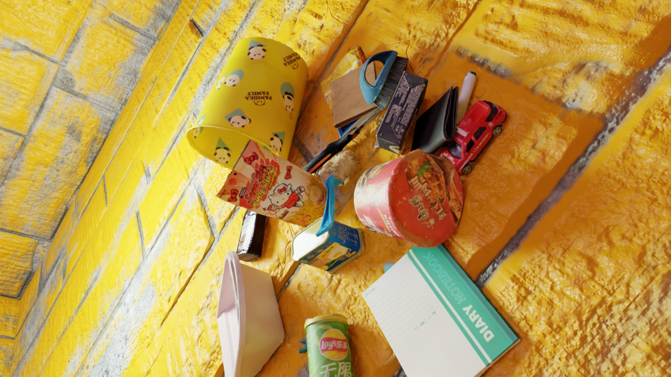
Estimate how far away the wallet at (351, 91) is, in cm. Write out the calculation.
Opposite edges: (373, 62), (334, 126)
Real span across the line of sight ≈ 14.6 cm
Span in the image = √((373 - 334)² + (126 - 62)²) = 75 px
Focal length ≈ 480 px
Distance = focal length × real span / span in the image = 480 × 14.6 / 75 = 93.4 cm
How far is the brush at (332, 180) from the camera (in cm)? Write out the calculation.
Opposite edges: (351, 150), (316, 235)
Real span across the line of sight ≈ 16.0 cm
Span in the image = √((351 - 316)² + (235 - 150)²) = 92 px
Distance = focal length × real span / span in the image = 480 × 16.0 / 92 = 83.5 cm
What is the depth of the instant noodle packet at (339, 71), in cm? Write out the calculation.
Opposite edges: (361, 47), (325, 102)
Real span across the line of sight ≈ 13.6 cm
Span in the image = √((361 - 325)² + (102 - 47)²) = 66 px
Distance = focal length × real span / span in the image = 480 × 13.6 / 66 = 98.9 cm
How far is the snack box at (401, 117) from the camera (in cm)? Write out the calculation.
Opposite edges: (416, 75), (385, 149)
Real span across the line of sight ≈ 13.4 cm
Span in the image = √((416 - 385)² + (149 - 75)²) = 80 px
Distance = focal length × real span / span in the image = 480 × 13.4 / 80 = 80.4 cm
